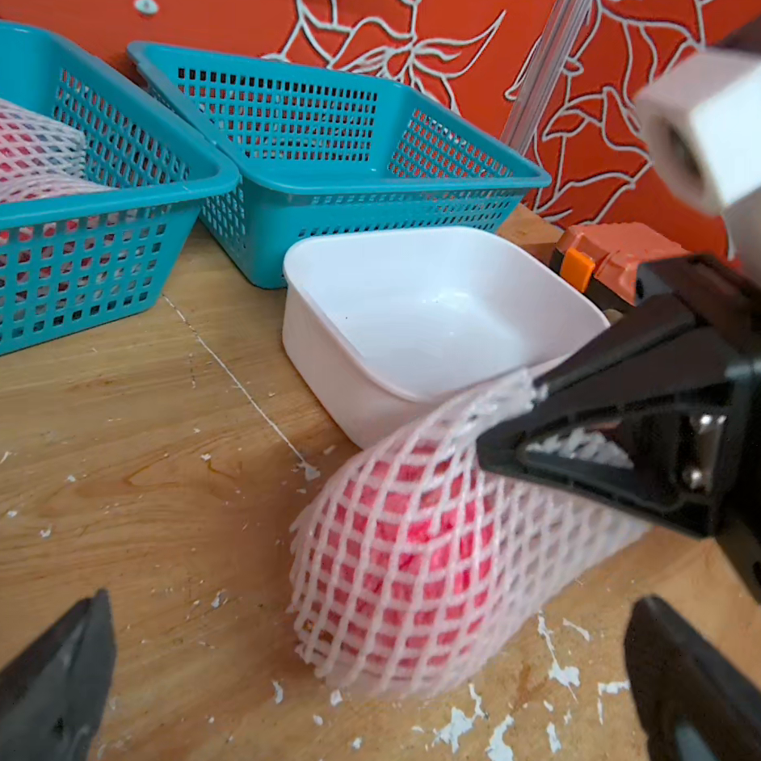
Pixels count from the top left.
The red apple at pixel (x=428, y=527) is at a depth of 17.2cm.
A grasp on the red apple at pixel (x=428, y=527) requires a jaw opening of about 6.0cm.
